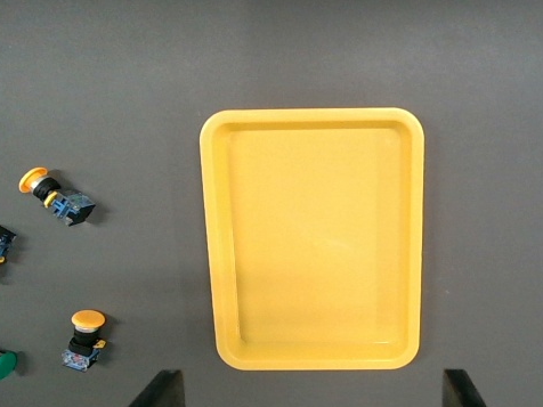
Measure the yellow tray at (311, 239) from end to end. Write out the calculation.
Real size ≈ 33.5 cm
Endpoints: (312, 108), (312, 369)
Size in pixels = 369 - 108 = 261 px
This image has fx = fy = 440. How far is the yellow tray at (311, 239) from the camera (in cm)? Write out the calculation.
Depth = focal length * real size / size in pixels = 440 * 33.5 / 261 = 56.5 cm
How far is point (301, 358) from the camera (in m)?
0.587
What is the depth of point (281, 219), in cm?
57.1
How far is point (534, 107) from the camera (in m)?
0.536
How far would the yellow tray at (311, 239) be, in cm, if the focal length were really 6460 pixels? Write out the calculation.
Depth = focal length * real size / size in pixels = 6460 * 33.5 / 261 = 829.2 cm
